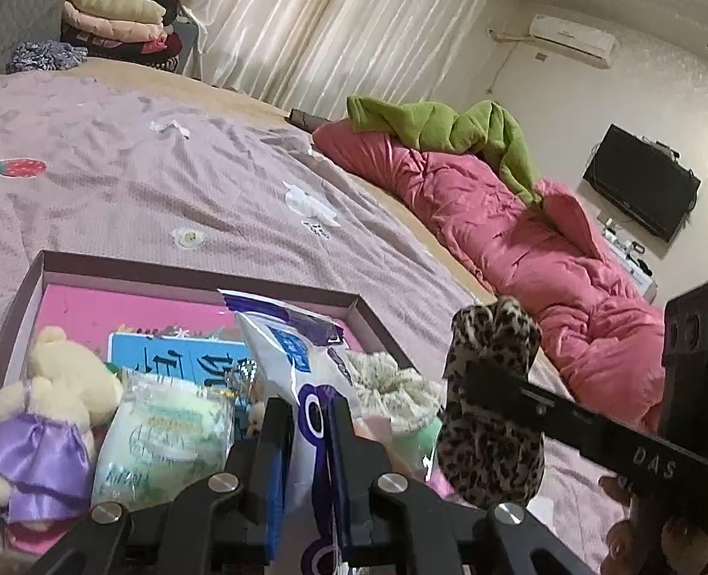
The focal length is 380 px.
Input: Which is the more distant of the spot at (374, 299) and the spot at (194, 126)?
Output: spot at (194, 126)
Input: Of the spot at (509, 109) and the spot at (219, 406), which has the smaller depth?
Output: spot at (219, 406)
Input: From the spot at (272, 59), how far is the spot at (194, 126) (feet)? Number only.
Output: 7.0
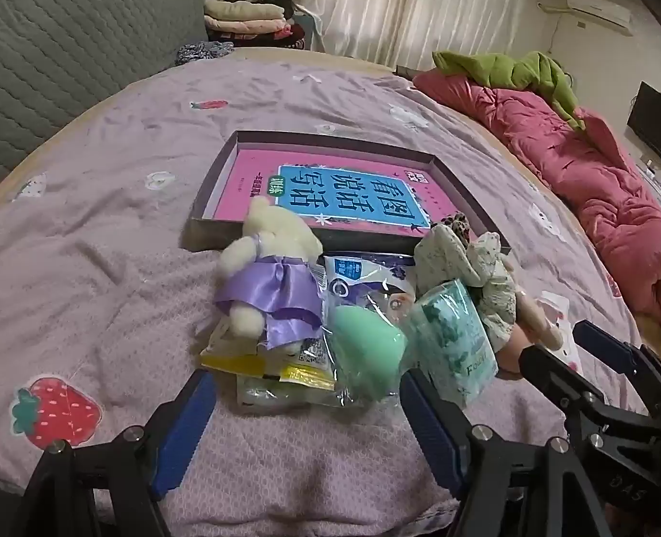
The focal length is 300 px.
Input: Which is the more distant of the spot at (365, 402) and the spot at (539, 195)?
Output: spot at (539, 195)
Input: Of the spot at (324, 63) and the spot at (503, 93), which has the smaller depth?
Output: spot at (503, 93)
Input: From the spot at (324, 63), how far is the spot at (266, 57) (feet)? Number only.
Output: 1.0
